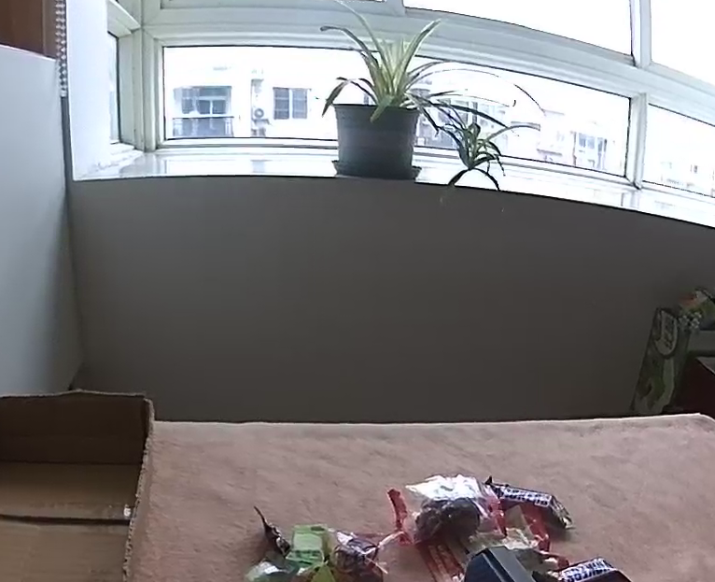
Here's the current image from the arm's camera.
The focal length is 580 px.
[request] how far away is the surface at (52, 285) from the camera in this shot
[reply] The depth is 74.8 centimetres.
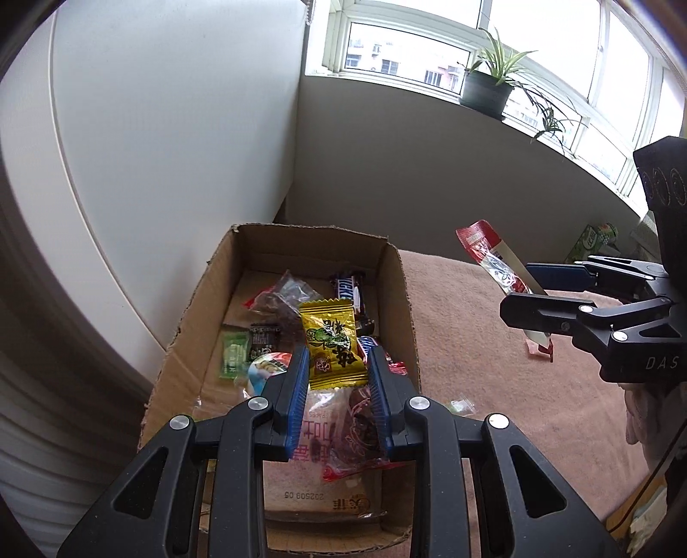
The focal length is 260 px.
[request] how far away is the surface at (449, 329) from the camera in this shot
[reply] The depth is 26.8 centimetres.
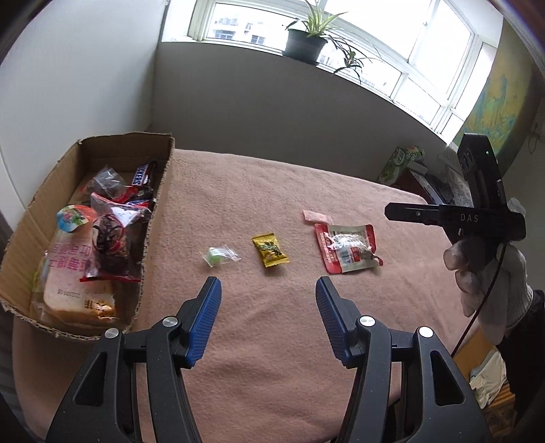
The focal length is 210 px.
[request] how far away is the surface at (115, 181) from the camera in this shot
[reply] The depth is 20.1 centimetres.
